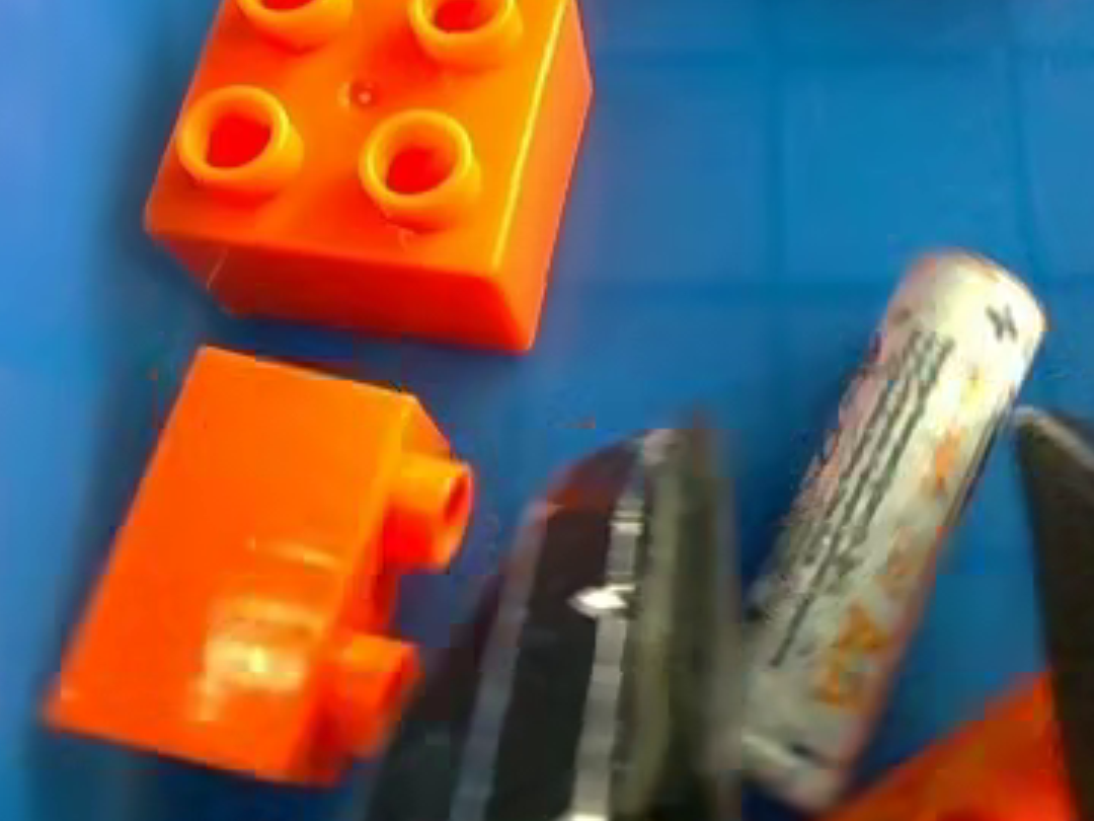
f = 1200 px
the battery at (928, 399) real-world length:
49 millimeters.
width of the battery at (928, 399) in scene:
13 millimeters.
